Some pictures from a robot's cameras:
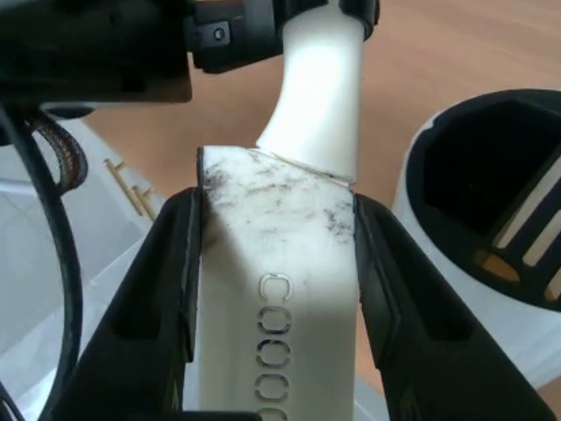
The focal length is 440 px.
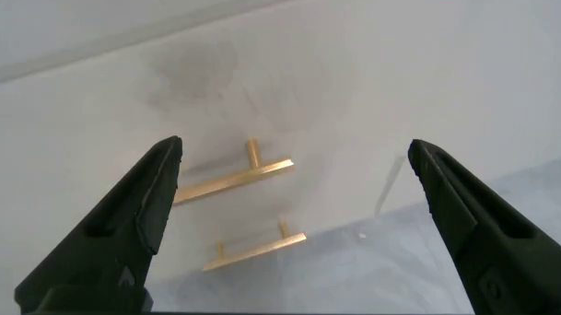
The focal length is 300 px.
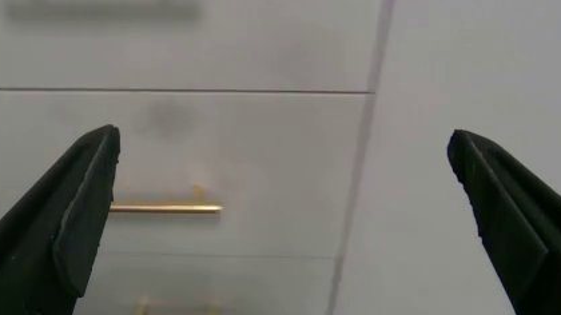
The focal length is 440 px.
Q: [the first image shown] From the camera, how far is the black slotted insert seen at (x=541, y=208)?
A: ~0.229 metres
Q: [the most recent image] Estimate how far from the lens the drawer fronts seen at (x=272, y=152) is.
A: ~0.399 metres
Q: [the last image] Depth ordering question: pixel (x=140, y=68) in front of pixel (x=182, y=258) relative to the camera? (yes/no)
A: yes
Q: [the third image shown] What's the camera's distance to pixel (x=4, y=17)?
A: ~0.295 metres
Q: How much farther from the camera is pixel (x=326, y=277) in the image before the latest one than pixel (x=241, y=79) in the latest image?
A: 0.252 metres
